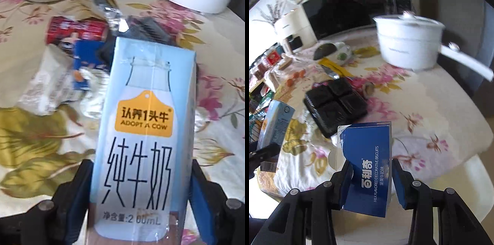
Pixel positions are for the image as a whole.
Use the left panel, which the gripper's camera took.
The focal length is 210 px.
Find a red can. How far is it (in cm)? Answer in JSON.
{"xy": [76, 31], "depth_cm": 25.4}
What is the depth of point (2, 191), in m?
0.18
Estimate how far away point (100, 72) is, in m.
0.19
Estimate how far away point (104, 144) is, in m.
0.10
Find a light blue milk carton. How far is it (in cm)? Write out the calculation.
Pixel: (144, 136)
Edge pixels: (97, 146), (191, 158)
Span in pixels = sqrt((191 - 97)**2 + (158 - 146)**2) = 95 px
True span ~ 4.6 cm
Distance = focal length * true span / span in pixels = 210 * 4.6 / 95 = 10.2 cm
